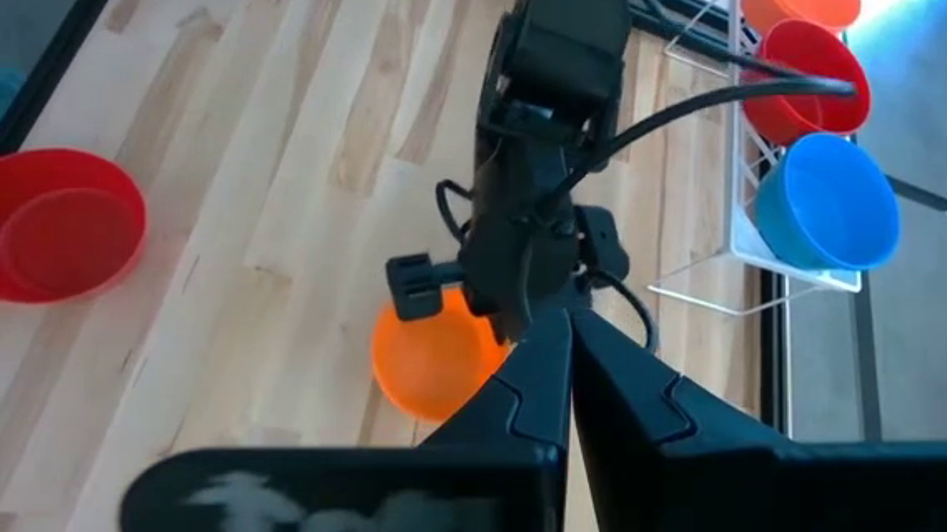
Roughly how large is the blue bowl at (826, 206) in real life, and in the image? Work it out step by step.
True span ≈ 12.3 cm
Opposite edges: (756, 201), (896, 201)
Span in the image = 896 - 756 = 140 px
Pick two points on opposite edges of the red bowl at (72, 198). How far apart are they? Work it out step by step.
True span ≈ 11.2 cm
Opposite edges: (73, 150), (73, 296)
Span in the image = 296 - 150 = 146 px
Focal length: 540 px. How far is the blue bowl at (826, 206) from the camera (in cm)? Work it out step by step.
Distance from the camera = focal length × true span / span in the image = 540 × 12.3 / 140 = 47.4 cm
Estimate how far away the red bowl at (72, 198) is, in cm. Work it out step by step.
Distance from the camera = focal length × true span / span in the image = 540 × 11.2 / 146 = 41.4 cm
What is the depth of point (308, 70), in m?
0.539
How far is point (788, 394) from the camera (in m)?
0.583
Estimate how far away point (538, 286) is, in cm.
30.5
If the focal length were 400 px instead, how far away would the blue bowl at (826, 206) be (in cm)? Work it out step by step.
Distance from the camera = focal length × true span / span in the image = 400 × 12.3 / 140 = 35.1 cm
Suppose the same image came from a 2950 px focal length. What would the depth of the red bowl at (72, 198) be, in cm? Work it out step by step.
Distance from the camera = focal length × true span / span in the image = 2950 × 11.2 / 146 = 226.3 cm
